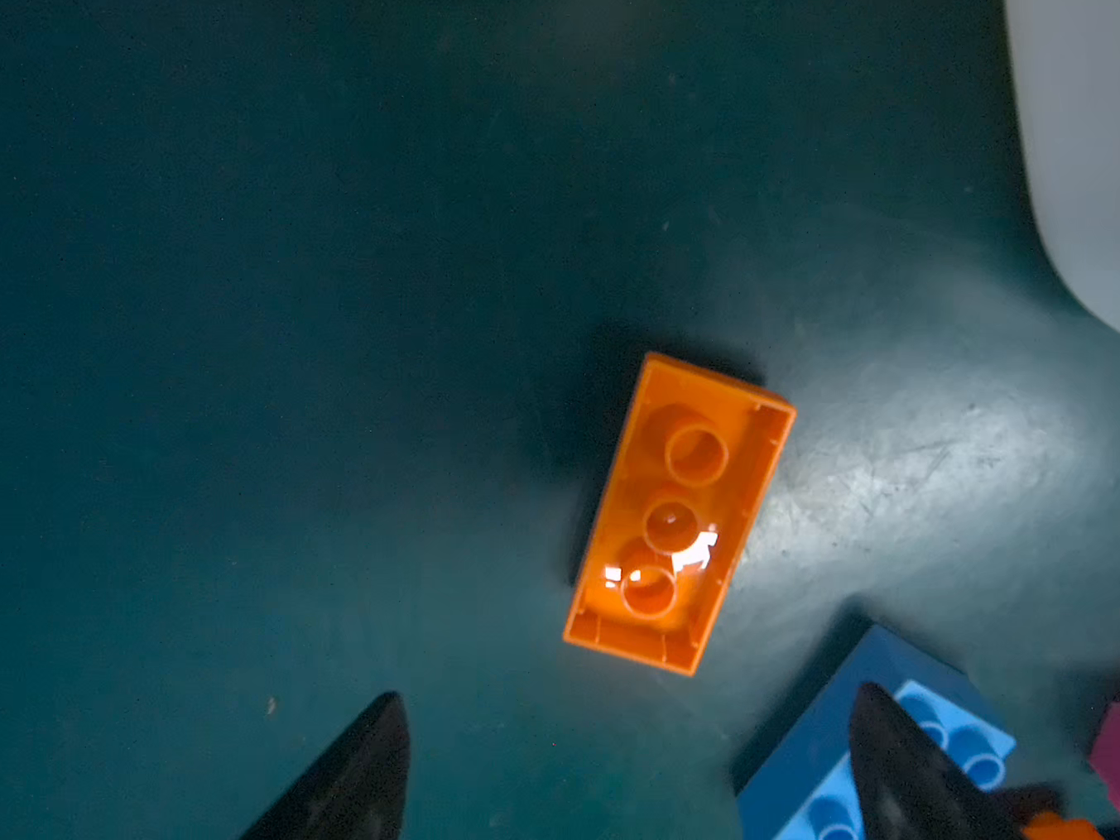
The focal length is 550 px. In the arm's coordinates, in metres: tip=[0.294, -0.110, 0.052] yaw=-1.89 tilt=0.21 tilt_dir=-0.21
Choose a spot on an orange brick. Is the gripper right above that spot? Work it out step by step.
Orange brick: at (680, 514)
Spot straight below the gripper: (625, 583)
Offset right in the picture ~ 0.012 m
Offset up in the picture ~ 0.015 m
Picture right, in the arm's axes = (cos(yaw), sin(yaw)) = (cos(-1.89), sin(-1.89)) = (-0.314, -0.949)
Picture up, in the arm's axes = (-sin(yaw), cos(yaw)) = (0.949, -0.314)
Move = offset right * picture right + offset up * picture up = 0.012 * (-0.314, -0.949) + 0.015 * (0.949, -0.314) = (0.010, -0.016) m
Target = tip + move = (0.294, -0.110) + (0.010, -0.016) = (0.304, -0.126) m
Distance to move = sqrt(0.010**2 + (-0.016)**2) = 0.019 m
Lined up (within 0.02 m)? 0.019 < 0.02, so yes
